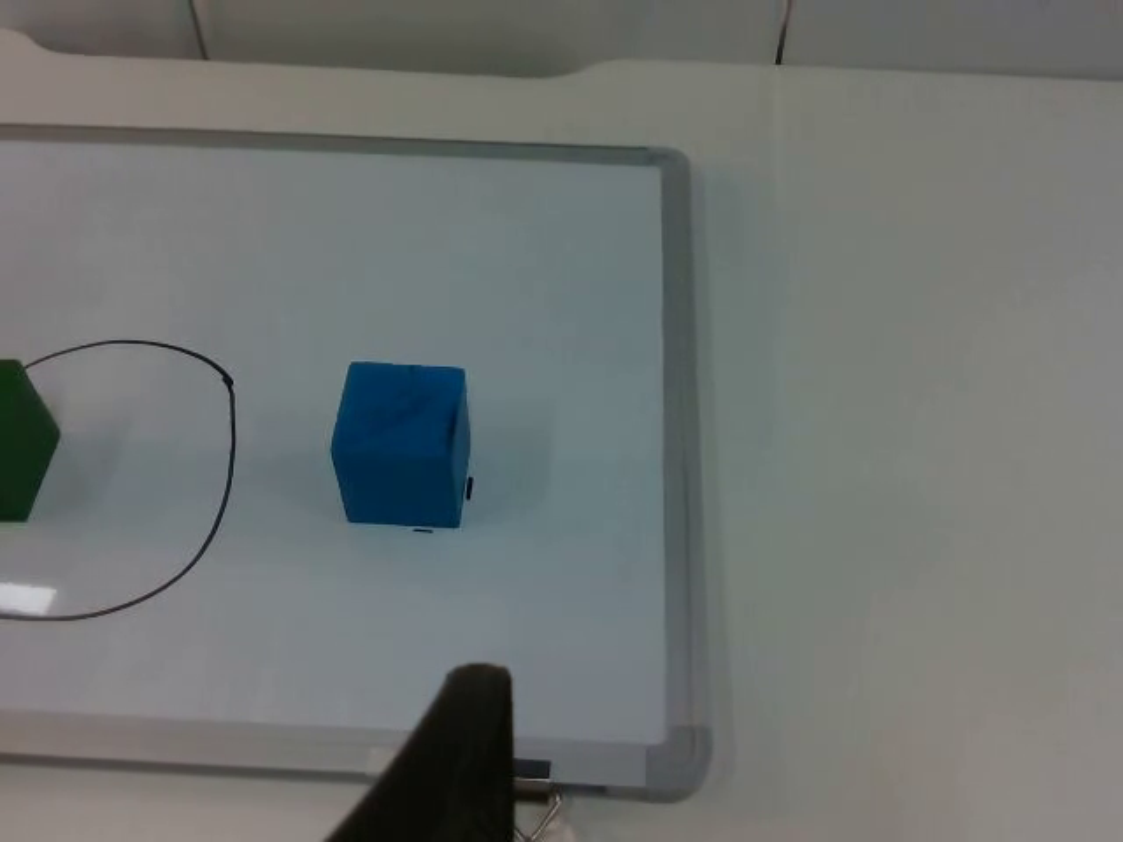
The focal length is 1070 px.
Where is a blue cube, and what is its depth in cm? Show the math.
Location: (406, 444)
Endpoints: (401, 365), (401, 525)
Apparent span = 525 - 365 = 160 px
Physical span ≈ 6.8 cm
Depth = focal length · physical span / apparent span = 1070 · 6.8 / 160 = 45.5 cm
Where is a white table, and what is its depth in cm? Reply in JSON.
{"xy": [913, 441], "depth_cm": 50.0}
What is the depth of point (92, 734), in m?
0.402
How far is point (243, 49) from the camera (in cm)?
74.2
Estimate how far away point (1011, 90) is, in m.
0.691
